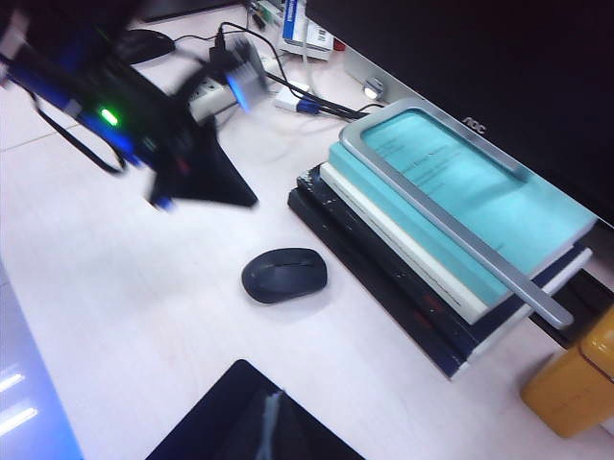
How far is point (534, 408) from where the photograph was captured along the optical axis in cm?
43.1

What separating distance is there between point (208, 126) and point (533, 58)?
26.7 centimetres

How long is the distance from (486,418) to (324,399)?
0.161 metres

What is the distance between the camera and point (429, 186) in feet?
1.595

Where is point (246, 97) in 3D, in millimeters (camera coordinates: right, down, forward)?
(-43, -95, 312)

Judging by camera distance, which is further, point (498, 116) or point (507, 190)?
point (507, 190)

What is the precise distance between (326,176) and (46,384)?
369 millimetres

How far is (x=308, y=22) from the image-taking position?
2.654 feet

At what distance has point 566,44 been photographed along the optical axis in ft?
1.049

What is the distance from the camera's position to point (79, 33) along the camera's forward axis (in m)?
0.278

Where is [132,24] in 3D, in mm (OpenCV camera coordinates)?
(-115, -136, 291)

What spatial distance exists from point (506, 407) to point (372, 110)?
0.486m

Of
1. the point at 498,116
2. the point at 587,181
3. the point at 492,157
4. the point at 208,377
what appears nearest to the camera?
the point at 587,181

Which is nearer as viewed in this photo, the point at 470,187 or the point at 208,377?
the point at 208,377

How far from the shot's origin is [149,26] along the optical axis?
85.6 centimetres

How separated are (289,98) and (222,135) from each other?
0.131 metres

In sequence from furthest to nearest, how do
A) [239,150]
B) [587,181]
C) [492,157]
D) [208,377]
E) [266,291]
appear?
[239,150] > [492,157] > [266,291] > [208,377] > [587,181]

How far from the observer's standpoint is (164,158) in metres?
0.330

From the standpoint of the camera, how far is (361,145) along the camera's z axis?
50.6 centimetres

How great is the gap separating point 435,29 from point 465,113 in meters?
0.084

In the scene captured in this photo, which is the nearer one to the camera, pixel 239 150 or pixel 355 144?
pixel 355 144

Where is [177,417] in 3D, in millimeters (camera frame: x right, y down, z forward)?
(-122, 177, 417)

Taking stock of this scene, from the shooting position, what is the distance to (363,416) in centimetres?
42.7
